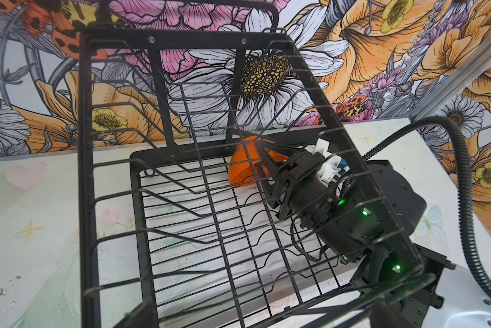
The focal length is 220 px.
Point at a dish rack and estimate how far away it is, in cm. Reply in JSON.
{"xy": [223, 291], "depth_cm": 34.8}
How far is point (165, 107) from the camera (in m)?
0.289
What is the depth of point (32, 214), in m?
0.334
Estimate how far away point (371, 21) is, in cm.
38.7
